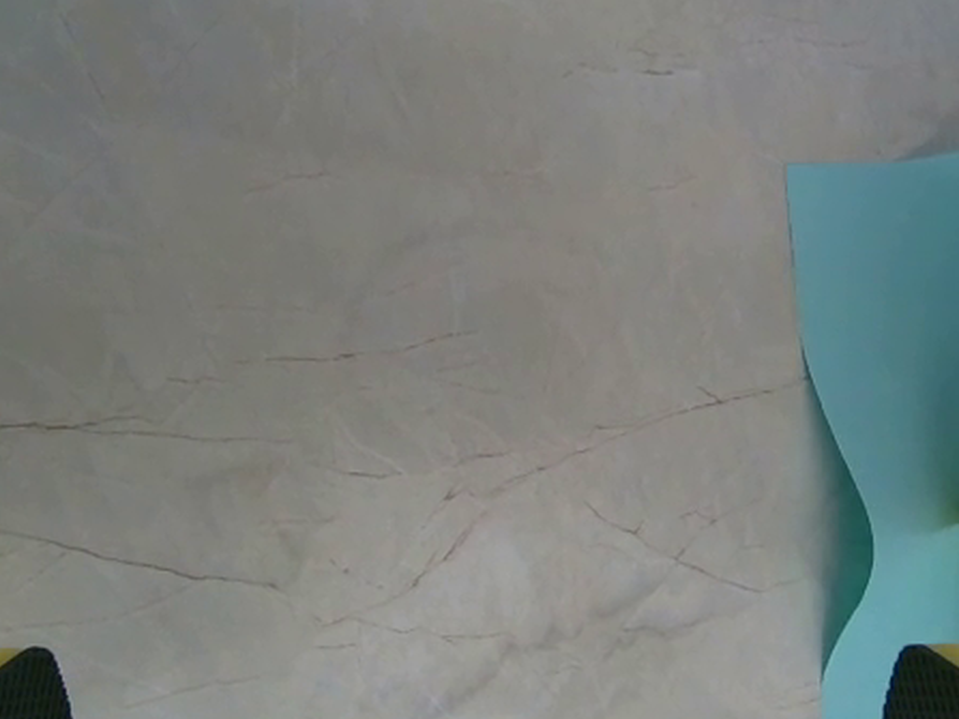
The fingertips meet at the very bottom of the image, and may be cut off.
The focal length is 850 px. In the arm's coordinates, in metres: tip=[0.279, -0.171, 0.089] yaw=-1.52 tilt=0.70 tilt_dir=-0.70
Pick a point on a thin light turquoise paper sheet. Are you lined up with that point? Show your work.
Thin light turquoise paper sheet: pixel (957, 273)
Going straight down, the gripper lands at: (276, 577)
Error right in the image ≈ 0.207 m
Error up in the image ≈ 0.070 m
Image right, in the arm's axes = (cos(yaw), sin(yaw)) = (cos(-1.52), sin(-1.52)) = (0.051, -0.999)
Image up, in the arm's axes = (-sin(yaw), cos(yaw)) = (0.999, 0.051)
Move = error right * image right + error up * image up = 0.207 * (0.051, -0.999) + 0.070 * (0.999, 0.051) = (0.080, -0.203) m
Target = tip + move = (0.279, -0.171) + (0.080, -0.203) = (0.359, -0.374) m
Distance to move = sqrt(0.080^2 + (-0.203)^2) = 0.218 m
Lined up (within 0.02 m)? 0.218 >= 0.02, so no
